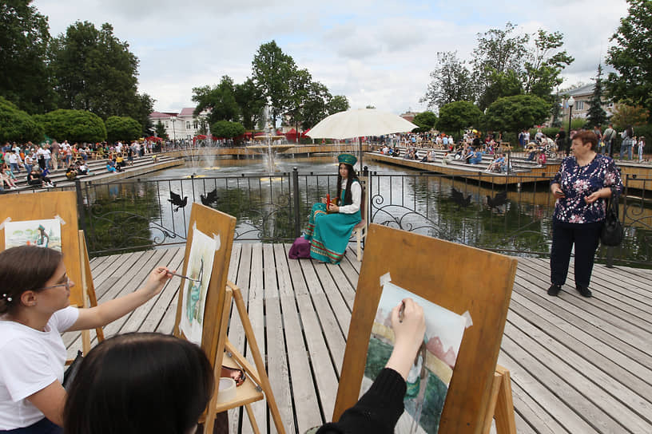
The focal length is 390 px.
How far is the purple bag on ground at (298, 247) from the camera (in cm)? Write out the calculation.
Opposite edges: (300, 236), (300, 259)
Physical span: about 29.8 cm
Span in pixels = 259 - 236 = 23 px
Distance = focal length * physical span / span in pixels = 390 * 29.8 / 23 = 505.3 cm
